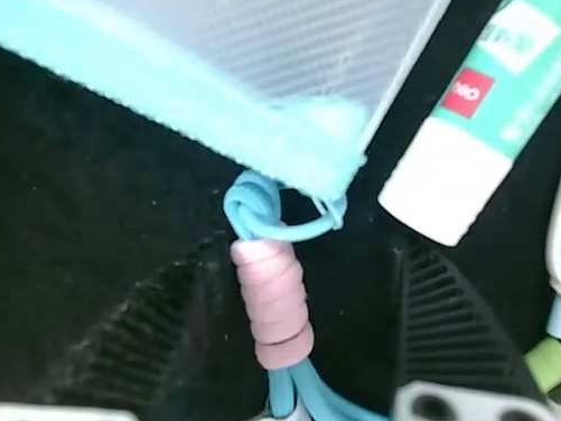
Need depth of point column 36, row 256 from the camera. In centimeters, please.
12.6 cm
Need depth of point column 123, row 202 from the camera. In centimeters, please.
12.3 cm
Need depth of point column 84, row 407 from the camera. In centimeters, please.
7.8 cm
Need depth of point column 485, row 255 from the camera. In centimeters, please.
13.1 cm
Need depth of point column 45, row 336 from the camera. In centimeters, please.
13.3 cm
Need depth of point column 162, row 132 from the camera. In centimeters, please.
11.8 cm
